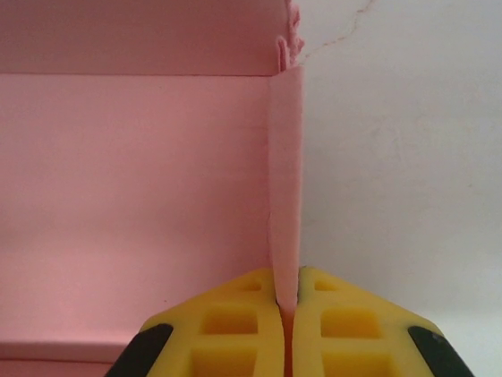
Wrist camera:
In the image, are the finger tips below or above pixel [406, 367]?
above
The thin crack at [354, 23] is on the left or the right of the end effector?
right
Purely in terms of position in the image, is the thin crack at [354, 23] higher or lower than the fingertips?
higher
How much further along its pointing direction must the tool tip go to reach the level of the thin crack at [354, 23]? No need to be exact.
about 8 centimetres
